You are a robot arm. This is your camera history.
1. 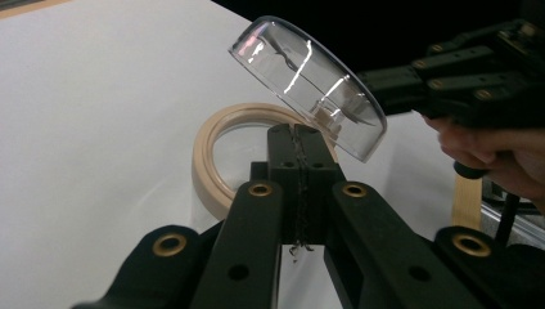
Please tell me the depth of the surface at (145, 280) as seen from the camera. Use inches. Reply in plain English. Depth: 2.0 inches.
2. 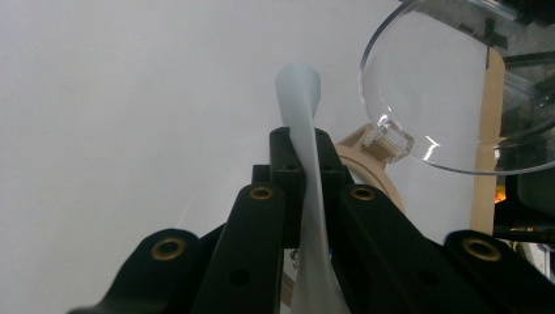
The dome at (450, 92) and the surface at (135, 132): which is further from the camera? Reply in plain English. My answer is the dome at (450, 92).
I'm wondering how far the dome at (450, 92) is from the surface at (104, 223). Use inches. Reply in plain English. Close to 13.2 inches.
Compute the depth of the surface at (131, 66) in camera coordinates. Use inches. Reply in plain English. Approximately 8.9 inches.
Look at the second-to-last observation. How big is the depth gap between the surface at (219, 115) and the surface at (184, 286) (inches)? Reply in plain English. 4.1 inches farther.
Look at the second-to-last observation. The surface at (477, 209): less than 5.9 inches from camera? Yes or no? No
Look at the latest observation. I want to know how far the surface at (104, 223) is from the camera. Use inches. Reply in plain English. 7.6 inches, roughly.
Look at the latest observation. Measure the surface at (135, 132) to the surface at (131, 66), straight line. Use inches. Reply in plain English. Best guess: 2.2 inches.
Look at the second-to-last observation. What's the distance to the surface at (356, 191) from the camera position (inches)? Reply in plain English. Estimated at 3.1 inches.
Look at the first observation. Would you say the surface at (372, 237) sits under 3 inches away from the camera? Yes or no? Yes
